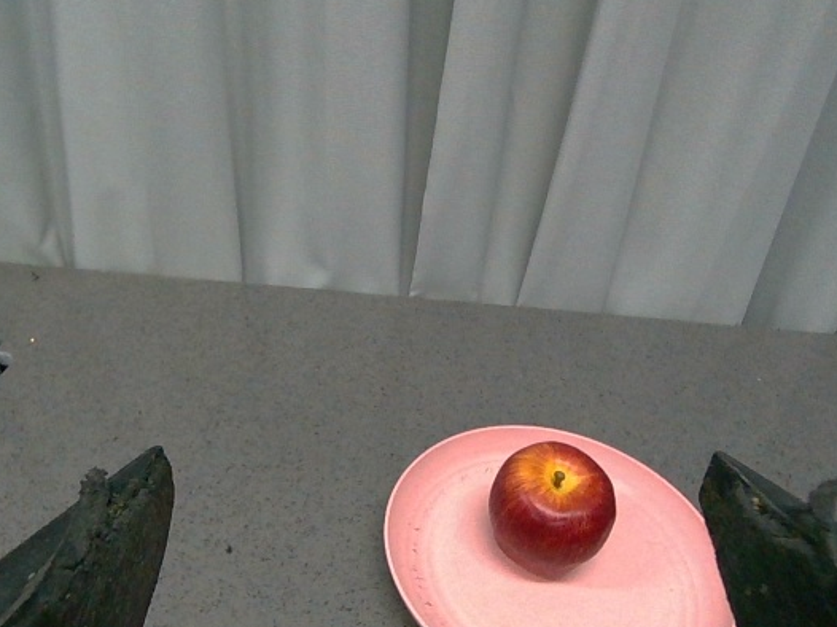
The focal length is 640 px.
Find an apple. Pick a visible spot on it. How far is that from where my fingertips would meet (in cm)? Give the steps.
Where the fingertips would meet: pixel (437, 470), depth ≈ 10.2 cm
Apple: pixel (552, 495), depth ≈ 39.5 cm
Ahead = object depth − fingertip depth = 39.5 − 10.2 = 29.3 cm
Right of the fingertips ≈ 10.2 cm
Down from the fingertips ≈ 6.9 cm
Total distance = √(ahead² + right² + down²) = √(29.3² + 10.2² + 6.9²) = 31.8 cm
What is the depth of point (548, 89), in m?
0.62
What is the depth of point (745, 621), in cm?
8.9
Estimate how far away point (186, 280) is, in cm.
75.3
